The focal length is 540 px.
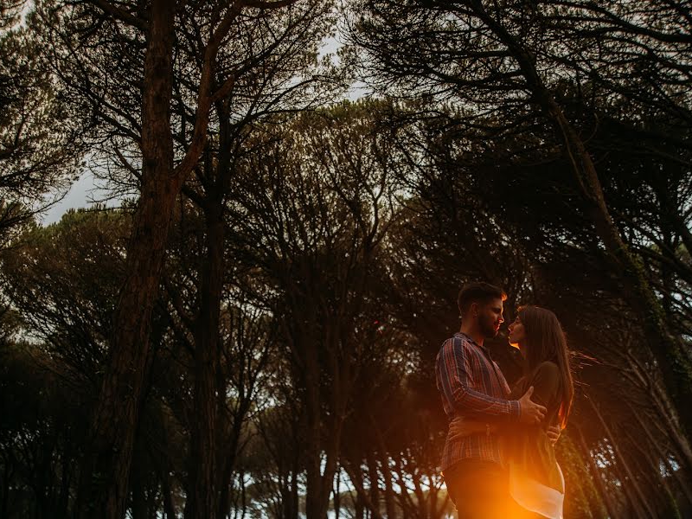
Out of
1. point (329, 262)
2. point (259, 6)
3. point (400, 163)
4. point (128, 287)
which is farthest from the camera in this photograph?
point (329, 262)

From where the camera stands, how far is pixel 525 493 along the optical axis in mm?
2070

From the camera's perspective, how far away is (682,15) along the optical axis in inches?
215

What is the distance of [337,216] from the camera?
11947mm

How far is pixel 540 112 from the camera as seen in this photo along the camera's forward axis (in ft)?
20.5

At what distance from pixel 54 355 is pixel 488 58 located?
55.4 ft

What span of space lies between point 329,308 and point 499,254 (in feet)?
13.9

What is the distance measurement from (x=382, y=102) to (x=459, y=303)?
938 centimetres

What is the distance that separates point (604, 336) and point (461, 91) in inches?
283

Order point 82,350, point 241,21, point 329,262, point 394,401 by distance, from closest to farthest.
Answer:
point 241,21 < point 329,262 < point 82,350 < point 394,401

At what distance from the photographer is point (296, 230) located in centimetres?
1134

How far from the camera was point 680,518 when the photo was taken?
11459mm

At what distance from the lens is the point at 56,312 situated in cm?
1558

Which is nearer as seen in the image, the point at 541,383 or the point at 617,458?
the point at 541,383

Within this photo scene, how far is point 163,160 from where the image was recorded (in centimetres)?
498

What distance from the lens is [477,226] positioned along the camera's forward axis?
32.3 ft

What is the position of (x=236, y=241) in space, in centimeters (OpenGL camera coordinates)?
(-239, 39, -1179)

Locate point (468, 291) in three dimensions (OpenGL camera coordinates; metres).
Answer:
(0.62, -0.16, -2.70)

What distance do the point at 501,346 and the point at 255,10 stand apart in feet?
23.9

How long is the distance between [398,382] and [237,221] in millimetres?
8948

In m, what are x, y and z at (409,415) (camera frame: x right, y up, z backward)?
(2.26, -5.55, -19.16)

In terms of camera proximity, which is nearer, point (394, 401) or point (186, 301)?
point (186, 301)

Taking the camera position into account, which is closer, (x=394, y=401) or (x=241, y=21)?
(x=241, y=21)
